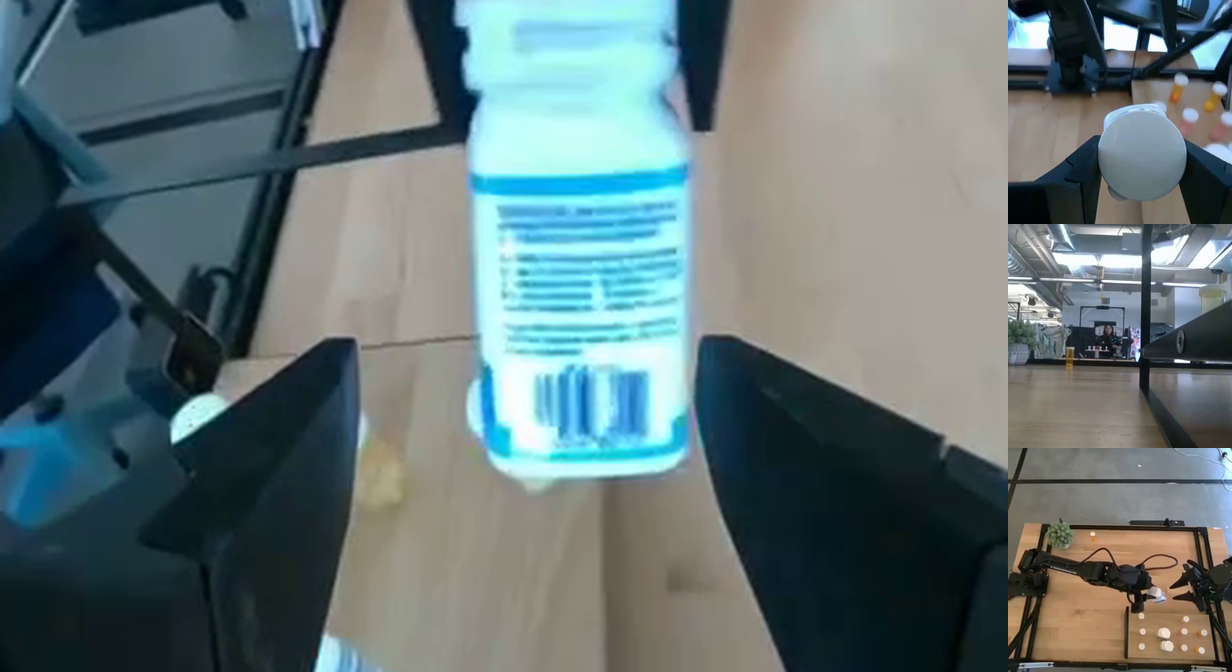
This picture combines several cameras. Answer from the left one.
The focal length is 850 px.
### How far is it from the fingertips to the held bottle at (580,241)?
0.031 meters

